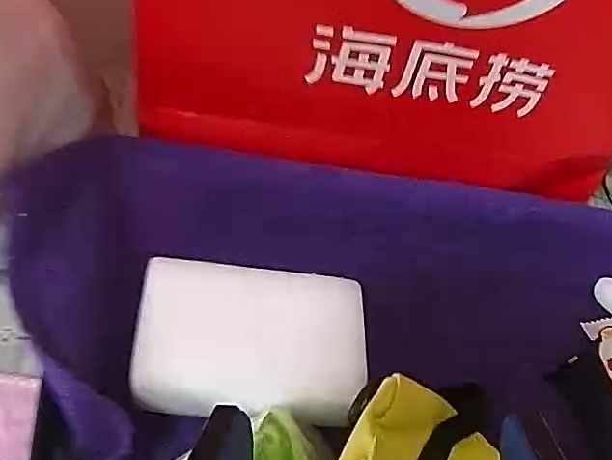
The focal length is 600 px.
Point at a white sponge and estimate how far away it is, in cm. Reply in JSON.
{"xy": [243, 337], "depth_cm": 19.7}
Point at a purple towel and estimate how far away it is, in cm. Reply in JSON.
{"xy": [474, 280], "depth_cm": 27.2}
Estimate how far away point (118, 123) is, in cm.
23.5
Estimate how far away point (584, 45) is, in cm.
21.2
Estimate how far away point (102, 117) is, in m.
0.23
